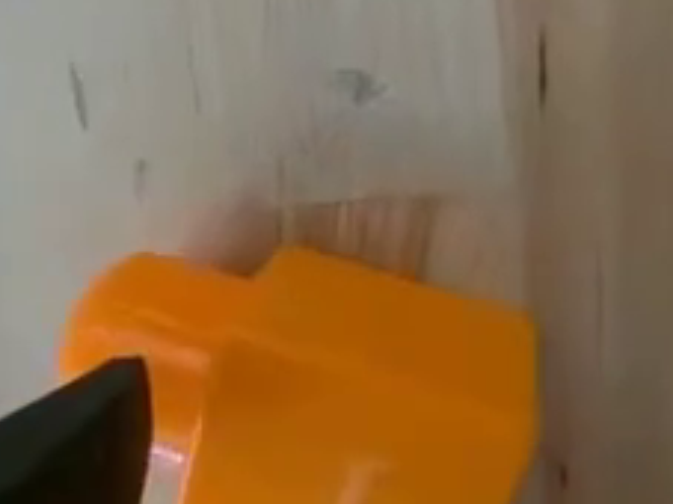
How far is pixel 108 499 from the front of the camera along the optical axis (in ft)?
0.313

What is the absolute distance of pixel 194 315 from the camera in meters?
0.117

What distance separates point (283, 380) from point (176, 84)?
0.047 m

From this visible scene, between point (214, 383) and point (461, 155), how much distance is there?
0.045m

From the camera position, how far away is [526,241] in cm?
13.2

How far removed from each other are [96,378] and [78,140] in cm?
5.0

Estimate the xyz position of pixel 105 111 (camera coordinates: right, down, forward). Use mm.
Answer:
(-33, -20, 137)

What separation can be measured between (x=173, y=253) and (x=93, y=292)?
2.1cm

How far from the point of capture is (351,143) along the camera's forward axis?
5.20 inches

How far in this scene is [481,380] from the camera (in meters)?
0.112

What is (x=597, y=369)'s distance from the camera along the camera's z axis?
0.136 meters

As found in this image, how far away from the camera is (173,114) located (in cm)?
13.5

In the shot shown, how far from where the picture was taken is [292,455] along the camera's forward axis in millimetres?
113

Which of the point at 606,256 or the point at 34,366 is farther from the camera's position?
the point at 34,366

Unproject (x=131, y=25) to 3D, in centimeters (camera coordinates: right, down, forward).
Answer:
(-2.8, -3.1, 13.2)

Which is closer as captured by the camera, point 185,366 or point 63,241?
point 185,366

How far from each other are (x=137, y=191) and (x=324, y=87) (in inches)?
1.25

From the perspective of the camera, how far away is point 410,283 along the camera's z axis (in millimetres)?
131

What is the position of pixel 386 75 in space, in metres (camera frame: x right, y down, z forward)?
(0.007, -0.024, 0.128)
